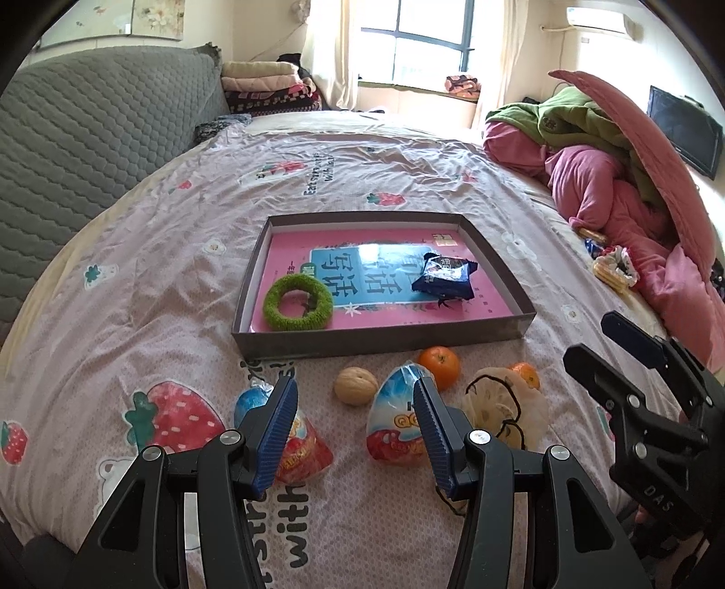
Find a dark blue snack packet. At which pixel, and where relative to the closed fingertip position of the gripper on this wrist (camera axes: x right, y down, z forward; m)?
(444,276), offset (0.096, -0.073, 0.168)

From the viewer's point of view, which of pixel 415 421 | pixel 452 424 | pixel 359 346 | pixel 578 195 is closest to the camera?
pixel 452 424

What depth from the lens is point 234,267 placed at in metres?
0.34

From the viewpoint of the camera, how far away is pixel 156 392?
0.20m

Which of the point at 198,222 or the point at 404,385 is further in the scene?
the point at 198,222

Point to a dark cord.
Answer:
(516, 398)

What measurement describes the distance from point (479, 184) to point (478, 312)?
0.47 m

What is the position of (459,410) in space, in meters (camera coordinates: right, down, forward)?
(0.037, 0.036, 0.093)

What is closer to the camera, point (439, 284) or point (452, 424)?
point (452, 424)

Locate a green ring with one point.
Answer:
(298, 303)

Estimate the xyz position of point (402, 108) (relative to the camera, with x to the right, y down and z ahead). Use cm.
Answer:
(45.3, -208.3, 230.3)

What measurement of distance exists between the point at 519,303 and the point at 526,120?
0.92 metres

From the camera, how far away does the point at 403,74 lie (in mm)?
2462

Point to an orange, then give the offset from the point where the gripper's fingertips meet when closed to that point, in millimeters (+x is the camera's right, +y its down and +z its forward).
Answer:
[439, 367], offset (67, 11, 88)

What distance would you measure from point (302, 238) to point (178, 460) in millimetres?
360

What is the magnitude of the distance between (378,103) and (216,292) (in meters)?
2.87

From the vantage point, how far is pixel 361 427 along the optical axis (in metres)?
0.21

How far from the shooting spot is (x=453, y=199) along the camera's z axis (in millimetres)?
526

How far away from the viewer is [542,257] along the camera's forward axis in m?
0.41

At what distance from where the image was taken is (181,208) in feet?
1.45

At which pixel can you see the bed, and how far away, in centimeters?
(135, 271), 31.7 centimeters

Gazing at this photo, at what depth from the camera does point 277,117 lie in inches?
50.28

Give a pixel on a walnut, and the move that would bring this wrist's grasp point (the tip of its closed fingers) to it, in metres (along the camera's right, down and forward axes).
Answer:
(355,385), offset (-0.002, 0.022, 0.077)
